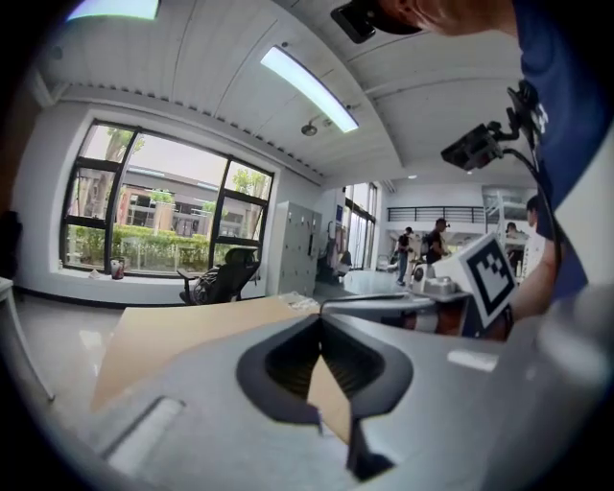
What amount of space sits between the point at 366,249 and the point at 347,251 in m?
1.14

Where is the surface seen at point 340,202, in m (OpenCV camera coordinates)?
(0.789, -1.150, 4.060)

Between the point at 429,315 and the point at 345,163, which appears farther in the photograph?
the point at 345,163

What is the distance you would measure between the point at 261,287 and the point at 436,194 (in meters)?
5.61

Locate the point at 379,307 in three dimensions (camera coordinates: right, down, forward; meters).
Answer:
(0.056, 0.055, 0.109)

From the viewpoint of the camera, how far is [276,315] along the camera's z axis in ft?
2.20

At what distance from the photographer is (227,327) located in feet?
1.60

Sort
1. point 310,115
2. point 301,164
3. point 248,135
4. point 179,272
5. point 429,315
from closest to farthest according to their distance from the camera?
point 429,315
point 179,272
point 310,115
point 248,135
point 301,164

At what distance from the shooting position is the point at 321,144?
2129mm

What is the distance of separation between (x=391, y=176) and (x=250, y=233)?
2.79 metres

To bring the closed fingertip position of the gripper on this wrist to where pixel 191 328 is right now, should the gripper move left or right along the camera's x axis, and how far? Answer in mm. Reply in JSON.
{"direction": "left", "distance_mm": 475}

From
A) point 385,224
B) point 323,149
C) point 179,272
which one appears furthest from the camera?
point 385,224

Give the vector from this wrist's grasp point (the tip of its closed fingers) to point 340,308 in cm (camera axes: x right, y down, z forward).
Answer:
(1.6, 0.6, 1.1)

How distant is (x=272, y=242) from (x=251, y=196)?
965 millimetres

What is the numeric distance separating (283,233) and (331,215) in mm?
1893

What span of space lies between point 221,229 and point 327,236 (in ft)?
7.51

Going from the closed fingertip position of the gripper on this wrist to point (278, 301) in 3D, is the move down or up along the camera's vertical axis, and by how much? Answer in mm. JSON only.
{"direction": "down", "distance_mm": 319}

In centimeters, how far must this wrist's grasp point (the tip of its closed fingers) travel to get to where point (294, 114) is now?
227.5

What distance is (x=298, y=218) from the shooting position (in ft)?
8.02

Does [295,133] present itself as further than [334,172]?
No

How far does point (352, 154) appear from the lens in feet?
7.56

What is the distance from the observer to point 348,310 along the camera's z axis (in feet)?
0.39

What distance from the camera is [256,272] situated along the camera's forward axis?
241.8cm

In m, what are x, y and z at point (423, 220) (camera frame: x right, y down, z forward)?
(3.617, -0.731, 4.024)

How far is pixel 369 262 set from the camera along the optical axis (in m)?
4.89

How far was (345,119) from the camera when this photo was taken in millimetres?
1200

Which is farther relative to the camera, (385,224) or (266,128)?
(385,224)
